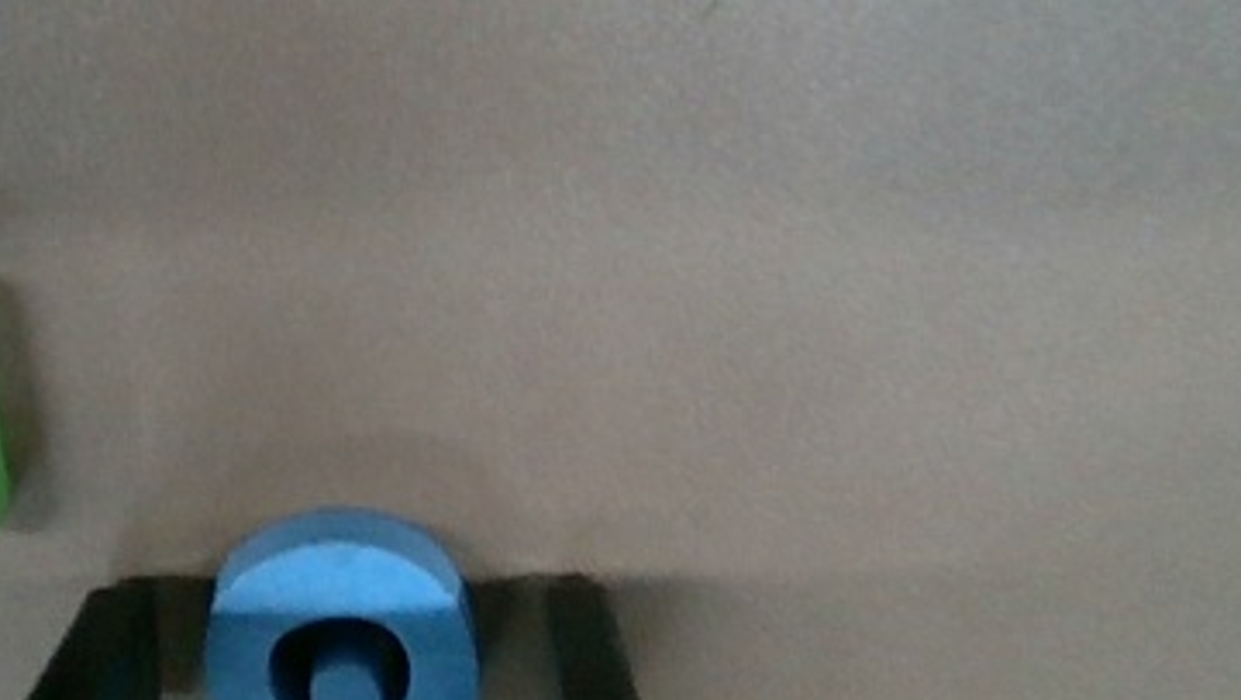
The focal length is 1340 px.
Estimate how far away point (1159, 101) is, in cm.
14.4
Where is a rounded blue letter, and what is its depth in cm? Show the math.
Location: (329, 650)
Edges: (205, 653), (480, 653)
Apparent span = 480 - 205 = 275 px
Actual span ~ 3.0 cm
Depth = focal length * actual span / apparent span = 1340 * 3.0 / 275 = 14.6 cm
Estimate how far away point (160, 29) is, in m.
0.14
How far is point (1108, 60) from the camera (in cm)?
14.3
